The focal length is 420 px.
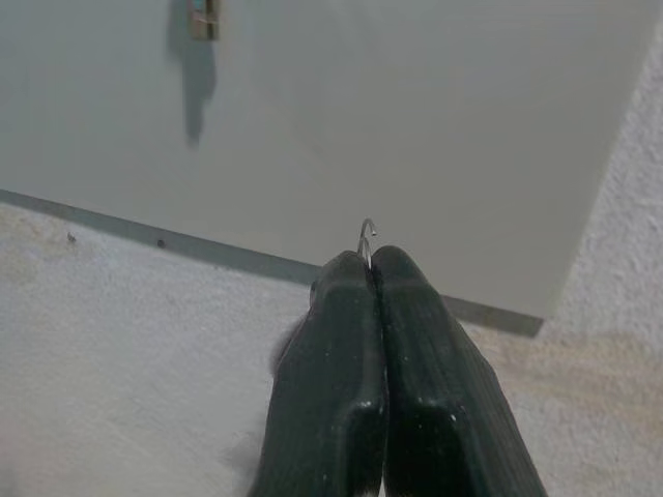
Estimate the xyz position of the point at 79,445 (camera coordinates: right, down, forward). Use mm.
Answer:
(-174, 140, 292)

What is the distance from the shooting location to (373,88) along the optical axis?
13.3 cm

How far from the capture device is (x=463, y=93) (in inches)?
4.88

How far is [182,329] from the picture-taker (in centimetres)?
21.4

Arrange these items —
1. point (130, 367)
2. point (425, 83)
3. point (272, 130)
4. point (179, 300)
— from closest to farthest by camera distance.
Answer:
point (425, 83) → point (272, 130) → point (179, 300) → point (130, 367)

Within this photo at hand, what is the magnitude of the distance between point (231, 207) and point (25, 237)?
0.476 ft

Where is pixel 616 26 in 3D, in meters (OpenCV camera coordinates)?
(0.073, -0.055, 0.107)

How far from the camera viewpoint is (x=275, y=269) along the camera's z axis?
177mm

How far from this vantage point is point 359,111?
0.14 meters

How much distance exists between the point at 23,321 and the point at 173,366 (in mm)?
117

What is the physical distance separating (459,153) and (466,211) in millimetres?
19

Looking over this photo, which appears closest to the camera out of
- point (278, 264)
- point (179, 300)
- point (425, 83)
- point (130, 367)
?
point (425, 83)

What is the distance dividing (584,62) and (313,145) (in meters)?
0.08

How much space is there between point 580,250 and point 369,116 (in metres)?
0.08

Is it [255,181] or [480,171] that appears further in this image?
[255,181]

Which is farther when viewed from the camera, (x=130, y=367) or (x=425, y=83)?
(x=130, y=367)

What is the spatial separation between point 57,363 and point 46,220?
102 millimetres

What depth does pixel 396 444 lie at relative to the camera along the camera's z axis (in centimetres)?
6.1

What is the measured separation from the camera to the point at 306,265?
170mm

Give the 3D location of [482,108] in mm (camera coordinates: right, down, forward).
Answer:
(45, -40, 124)

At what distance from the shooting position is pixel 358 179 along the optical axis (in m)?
0.14

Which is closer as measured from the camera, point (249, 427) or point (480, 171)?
point (480, 171)

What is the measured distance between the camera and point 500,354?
0.15 m
